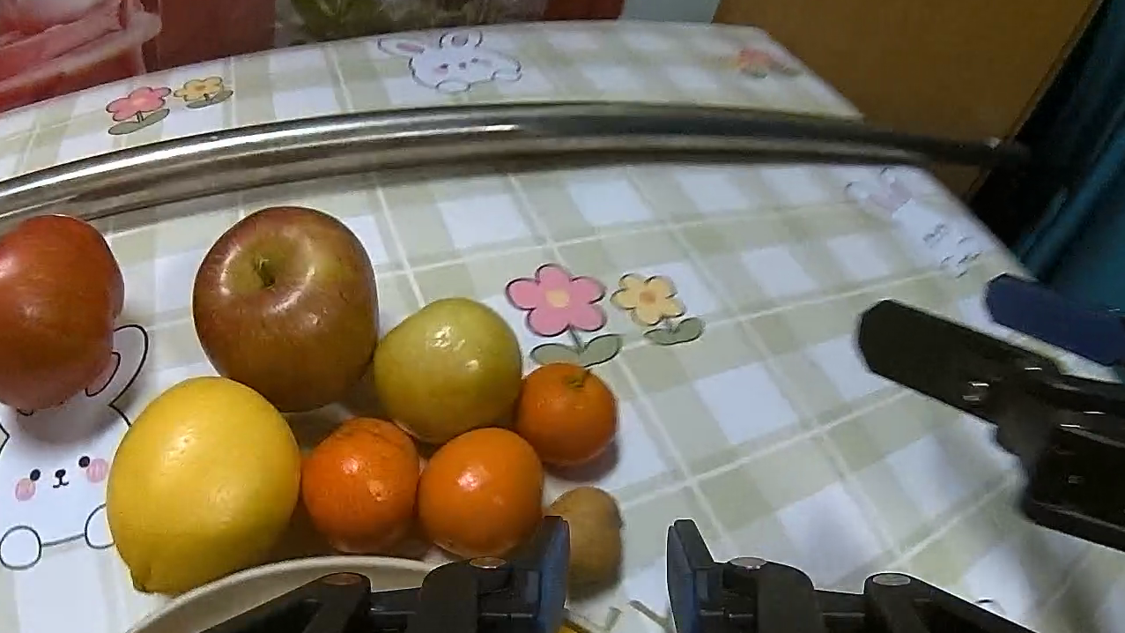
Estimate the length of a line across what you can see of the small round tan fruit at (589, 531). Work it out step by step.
Actual size ≈ 2.9 cm
Endpoints: (576, 487), (605, 583)
Size in the image = √((605 − 576)² + (583 − 487)²) = 100 px
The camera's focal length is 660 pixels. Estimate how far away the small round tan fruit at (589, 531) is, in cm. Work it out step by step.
Depth = focal length × actual size ÷ size in the image = 660 × 2.9 ÷ 100 = 19.1 cm
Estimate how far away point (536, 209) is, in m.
0.285
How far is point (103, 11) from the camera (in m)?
0.351
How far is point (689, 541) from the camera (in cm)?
13.0
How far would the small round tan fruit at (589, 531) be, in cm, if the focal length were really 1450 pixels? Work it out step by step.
Depth = focal length × actual size ÷ size in the image = 1450 × 2.9 ÷ 100 = 42.0 cm
